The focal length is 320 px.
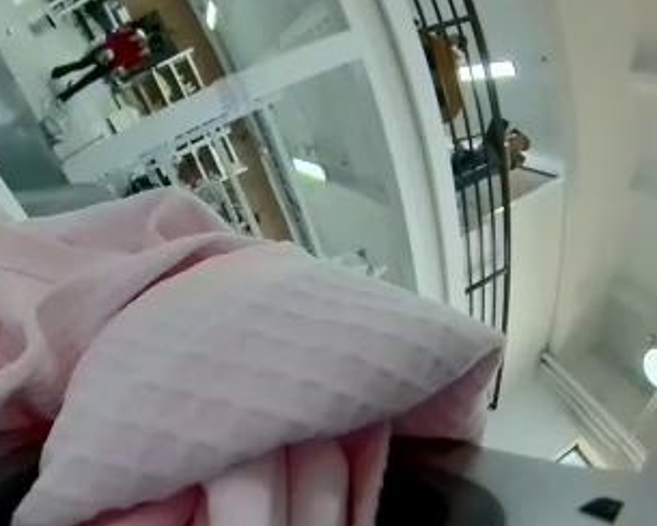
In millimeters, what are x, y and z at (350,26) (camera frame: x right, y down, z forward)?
(271, -1748, 2233)

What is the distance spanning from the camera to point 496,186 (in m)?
3.641

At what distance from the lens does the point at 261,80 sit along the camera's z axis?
2134 millimetres

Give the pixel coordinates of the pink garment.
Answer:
(255, 374)

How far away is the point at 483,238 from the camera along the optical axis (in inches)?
151.65

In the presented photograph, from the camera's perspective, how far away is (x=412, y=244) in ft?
10.412

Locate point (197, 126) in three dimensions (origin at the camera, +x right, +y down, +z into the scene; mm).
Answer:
(-877, -991, 2076)

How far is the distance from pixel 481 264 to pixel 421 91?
215.9 centimetres

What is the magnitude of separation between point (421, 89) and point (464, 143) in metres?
1.109

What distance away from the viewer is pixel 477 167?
3.395m

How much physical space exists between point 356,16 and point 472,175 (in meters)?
1.941

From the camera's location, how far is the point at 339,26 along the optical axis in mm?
2387

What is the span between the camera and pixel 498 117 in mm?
3214

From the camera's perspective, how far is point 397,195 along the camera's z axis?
2.996m
